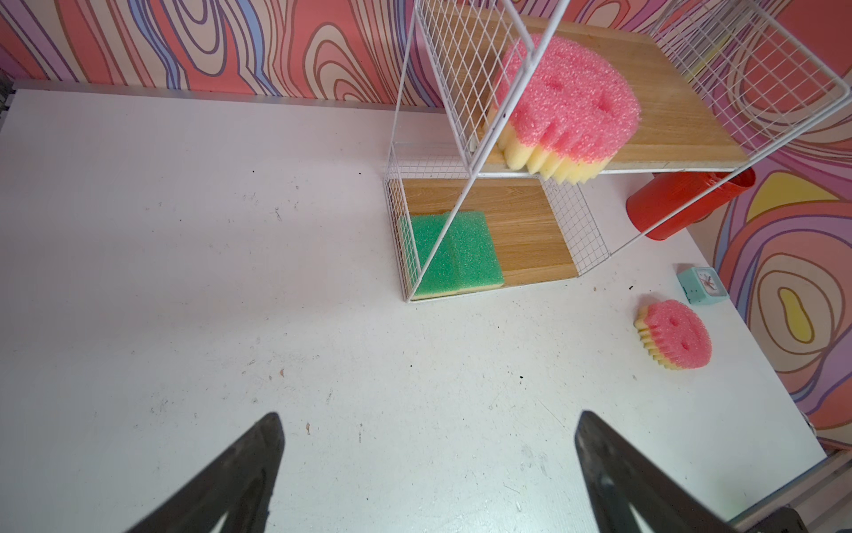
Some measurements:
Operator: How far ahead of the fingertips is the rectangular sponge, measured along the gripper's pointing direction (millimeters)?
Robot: 304
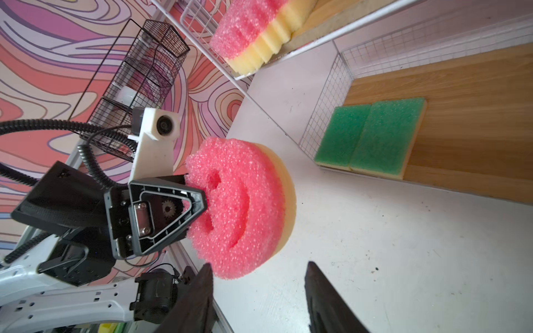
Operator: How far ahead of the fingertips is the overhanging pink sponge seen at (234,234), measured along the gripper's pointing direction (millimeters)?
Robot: 40
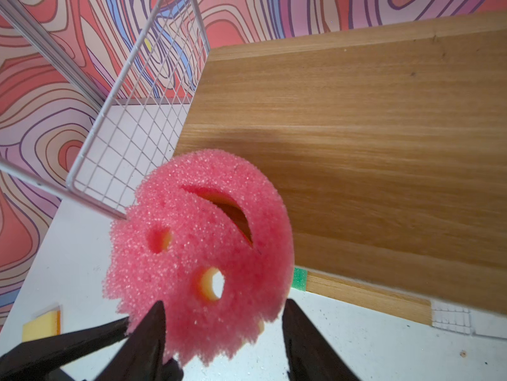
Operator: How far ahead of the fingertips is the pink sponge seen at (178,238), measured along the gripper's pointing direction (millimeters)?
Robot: 31
